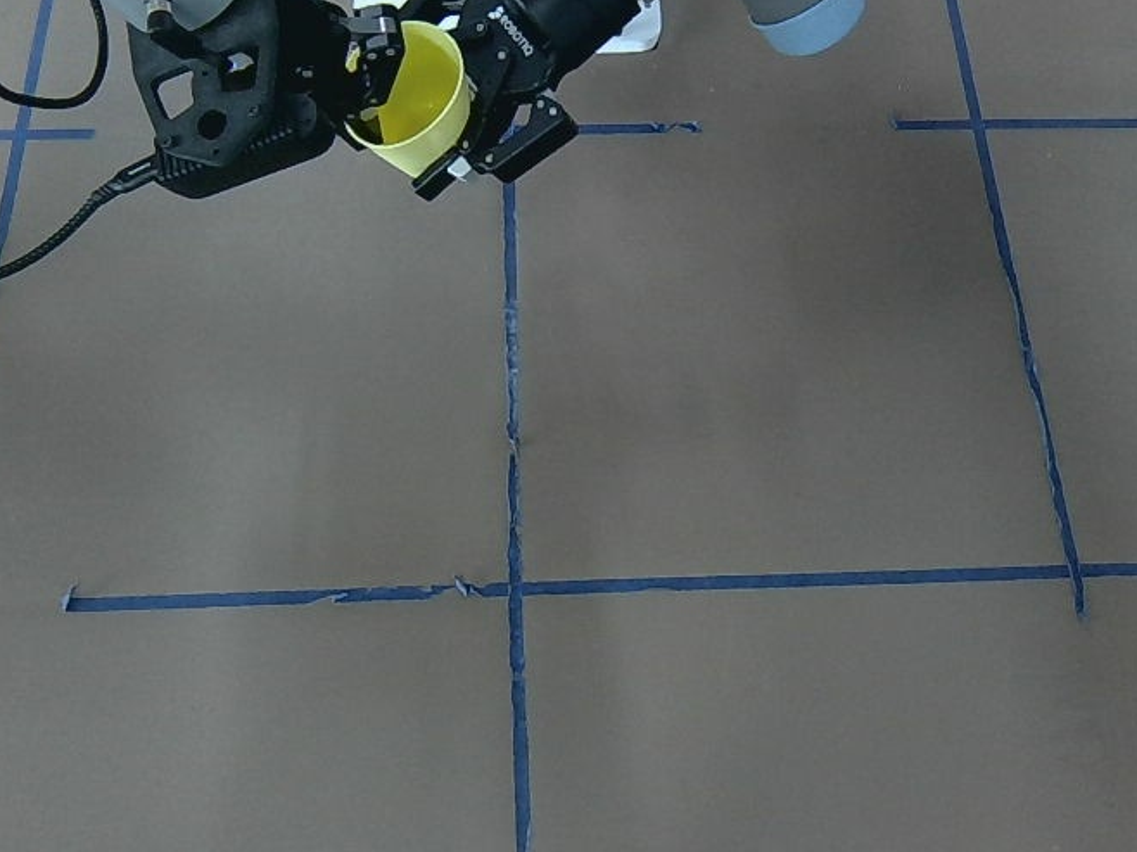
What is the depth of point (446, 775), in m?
0.781
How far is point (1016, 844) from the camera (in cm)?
77.9
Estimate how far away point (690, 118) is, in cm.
100.9
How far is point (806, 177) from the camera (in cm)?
99.2
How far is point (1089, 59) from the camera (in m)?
1.059
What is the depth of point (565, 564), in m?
0.844
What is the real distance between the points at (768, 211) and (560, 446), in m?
0.270
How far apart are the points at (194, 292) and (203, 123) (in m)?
0.393
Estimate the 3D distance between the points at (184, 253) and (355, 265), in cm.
13.4
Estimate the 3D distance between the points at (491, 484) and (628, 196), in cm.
27.4
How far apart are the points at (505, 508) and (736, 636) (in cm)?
18.7
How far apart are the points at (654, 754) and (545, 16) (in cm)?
47.0
